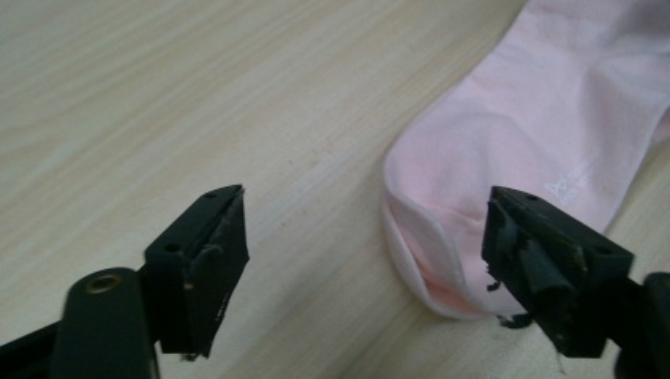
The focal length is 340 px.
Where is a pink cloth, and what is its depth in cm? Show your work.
Location: (550, 122)
Opposite edges: (468, 76), (612, 216)
Size in pixels = sqrt((612 - 468)^2 + (216 - 76)^2) = 201 px
True size ≈ 8.5 cm
Distance from the camera = focal length * true size / size in pixels = 340 * 8.5 / 201 = 14.4 cm
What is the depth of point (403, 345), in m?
0.12
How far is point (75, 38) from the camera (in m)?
0.19
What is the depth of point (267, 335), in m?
0.12
